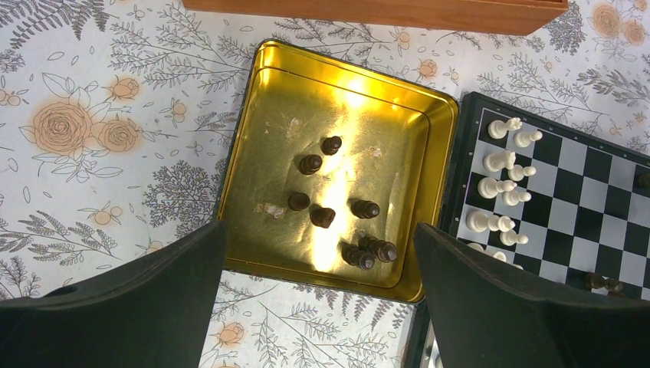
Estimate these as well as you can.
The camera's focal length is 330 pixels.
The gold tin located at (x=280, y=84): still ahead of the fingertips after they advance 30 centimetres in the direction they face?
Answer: no
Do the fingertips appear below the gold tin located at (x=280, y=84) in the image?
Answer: yes
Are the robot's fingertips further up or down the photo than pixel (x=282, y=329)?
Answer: up
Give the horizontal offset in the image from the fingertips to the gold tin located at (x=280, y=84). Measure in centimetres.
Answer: left by 3.9 centimetres
